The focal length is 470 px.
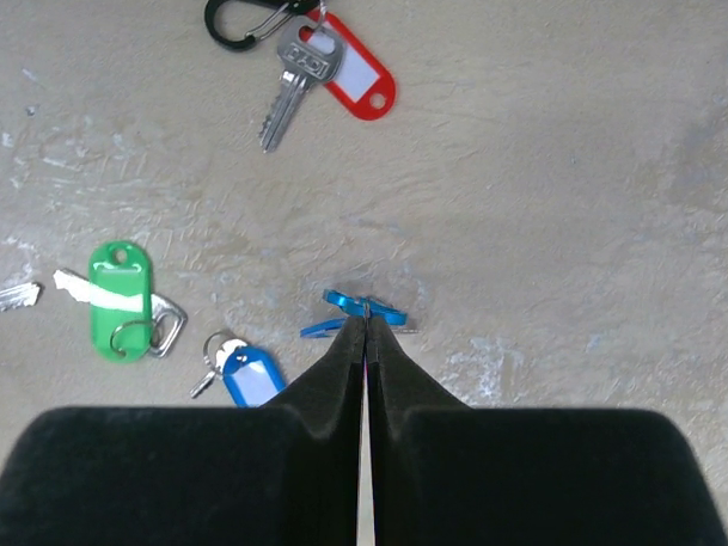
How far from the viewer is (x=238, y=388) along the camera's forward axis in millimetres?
196

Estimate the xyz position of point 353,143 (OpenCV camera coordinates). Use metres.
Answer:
(-0.004, -0.053, 0.193)

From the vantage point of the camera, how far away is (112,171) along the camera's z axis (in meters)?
0.18

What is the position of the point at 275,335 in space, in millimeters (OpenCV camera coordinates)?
(-37, 26, 199)

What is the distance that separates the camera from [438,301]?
0.20 m

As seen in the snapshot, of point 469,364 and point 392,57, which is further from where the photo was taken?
point 469,364

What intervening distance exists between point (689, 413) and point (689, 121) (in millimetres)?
141

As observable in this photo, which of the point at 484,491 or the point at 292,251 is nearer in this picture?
the point at 484,491

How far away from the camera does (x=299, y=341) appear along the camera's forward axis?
0.20 meters

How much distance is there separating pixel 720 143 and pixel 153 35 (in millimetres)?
249

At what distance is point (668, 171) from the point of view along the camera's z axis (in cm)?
21.1

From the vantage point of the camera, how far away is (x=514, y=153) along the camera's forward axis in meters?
0.20

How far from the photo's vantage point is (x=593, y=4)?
197 mm

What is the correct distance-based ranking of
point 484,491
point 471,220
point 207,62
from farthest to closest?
point 471,220, point 207,62, point 484,491

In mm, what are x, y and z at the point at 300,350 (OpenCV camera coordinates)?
(-27, 33, 201)

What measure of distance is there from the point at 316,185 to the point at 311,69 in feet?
0.15

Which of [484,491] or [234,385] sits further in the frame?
[234,385]

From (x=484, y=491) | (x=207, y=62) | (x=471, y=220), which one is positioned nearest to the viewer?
(x=484, y=491)

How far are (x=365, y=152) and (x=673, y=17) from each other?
149 mm

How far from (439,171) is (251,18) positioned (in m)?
0.10

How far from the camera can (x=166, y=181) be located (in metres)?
0.19

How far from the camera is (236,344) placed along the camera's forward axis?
7.73 inches

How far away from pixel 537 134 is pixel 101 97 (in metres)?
0.18
